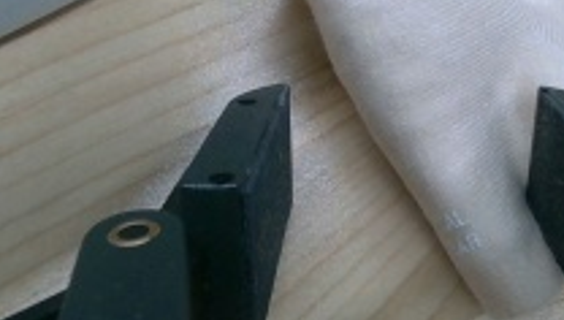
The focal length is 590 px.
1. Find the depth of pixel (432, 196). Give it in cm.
approximately 9cm
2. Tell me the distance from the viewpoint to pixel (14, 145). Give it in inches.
approximately 4in
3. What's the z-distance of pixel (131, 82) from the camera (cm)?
approximately 12cm
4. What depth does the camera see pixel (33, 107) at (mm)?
approximately 114mm
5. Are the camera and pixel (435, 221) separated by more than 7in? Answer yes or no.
no
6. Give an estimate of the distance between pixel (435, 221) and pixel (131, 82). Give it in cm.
approximately 6cm
